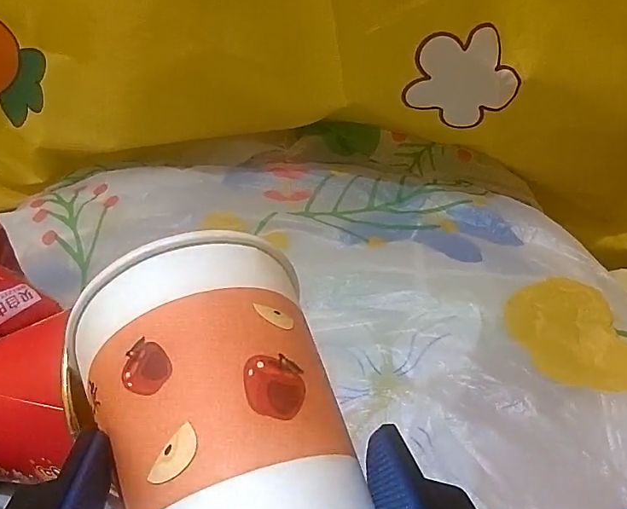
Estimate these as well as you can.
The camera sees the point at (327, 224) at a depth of 12 inches.
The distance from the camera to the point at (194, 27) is 10 inches.
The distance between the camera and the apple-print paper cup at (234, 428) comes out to 4 inches.
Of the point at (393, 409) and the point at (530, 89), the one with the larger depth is the point at (530, 89).
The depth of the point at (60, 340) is 6 inches.
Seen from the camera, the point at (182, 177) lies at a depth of 13 inches.
